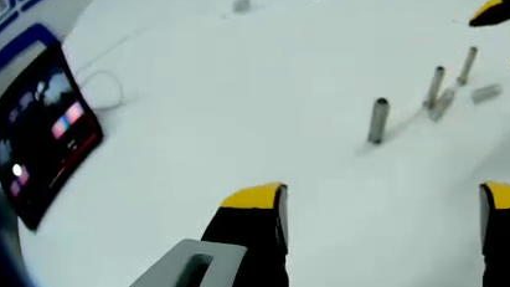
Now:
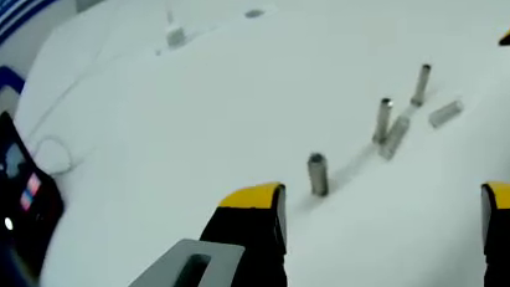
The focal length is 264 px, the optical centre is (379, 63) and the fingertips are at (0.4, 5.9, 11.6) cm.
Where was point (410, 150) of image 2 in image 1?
[454, 118]
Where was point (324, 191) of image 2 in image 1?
[378, 140]
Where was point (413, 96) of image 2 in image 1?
[459, 75]
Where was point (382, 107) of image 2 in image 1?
[436, 74]
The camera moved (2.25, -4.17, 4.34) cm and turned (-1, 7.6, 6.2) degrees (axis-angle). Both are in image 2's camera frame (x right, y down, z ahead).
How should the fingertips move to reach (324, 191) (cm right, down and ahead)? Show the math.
In image 1: (378, 140)
Lens distortion: too large to triangulate
Estimated depth ≈ 21.5 cm
Right of the camera ≈ -5.0 cm
Down from the camera ≈ 11.6 cm
From the fingertips = (right, down, depth) − fingertips = (-5.0, 11.6, 21.5) − (0.4, 5.9, 11.6) = (-5.4, 5.7, 9.9) cm
Between the fingers? no
